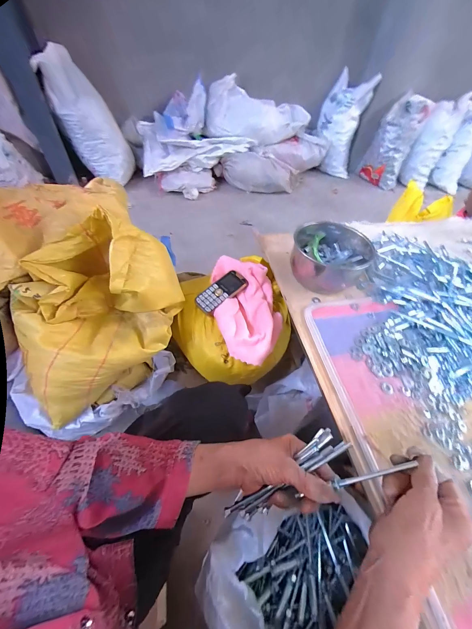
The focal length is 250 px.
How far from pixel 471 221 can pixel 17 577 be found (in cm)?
123.9

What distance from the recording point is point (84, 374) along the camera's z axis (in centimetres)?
46.4

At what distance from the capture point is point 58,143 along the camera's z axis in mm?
1377

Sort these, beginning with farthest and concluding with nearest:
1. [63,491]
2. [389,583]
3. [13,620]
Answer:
[63,491] → [389,583] → [13,620]

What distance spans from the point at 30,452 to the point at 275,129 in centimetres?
230.0

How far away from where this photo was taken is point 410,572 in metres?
0.209

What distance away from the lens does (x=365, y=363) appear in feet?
1.430

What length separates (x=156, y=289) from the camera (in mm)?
495

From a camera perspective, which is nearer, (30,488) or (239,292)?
(30,488)

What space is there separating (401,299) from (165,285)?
0.496 metres

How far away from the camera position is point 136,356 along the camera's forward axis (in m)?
0.485

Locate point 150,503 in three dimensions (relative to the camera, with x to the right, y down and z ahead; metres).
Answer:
(-0.108, 0.238, 0.311)

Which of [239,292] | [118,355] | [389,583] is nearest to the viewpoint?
[389,583]

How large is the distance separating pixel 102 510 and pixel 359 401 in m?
0.391

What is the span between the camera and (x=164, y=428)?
0.421 meters

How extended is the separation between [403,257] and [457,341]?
26.9cm

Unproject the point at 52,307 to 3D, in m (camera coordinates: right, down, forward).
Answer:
(-0.340, -0.012, 0.459)

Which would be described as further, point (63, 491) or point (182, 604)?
point (182, 604)

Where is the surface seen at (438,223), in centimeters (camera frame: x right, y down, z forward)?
(64.2, -28.7, 78.4)

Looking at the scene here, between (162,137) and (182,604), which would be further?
(162,137)

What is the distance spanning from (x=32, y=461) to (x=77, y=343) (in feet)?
0.812

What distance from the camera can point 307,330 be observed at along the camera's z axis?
0.485 metres

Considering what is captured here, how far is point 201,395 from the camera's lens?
0.433 m
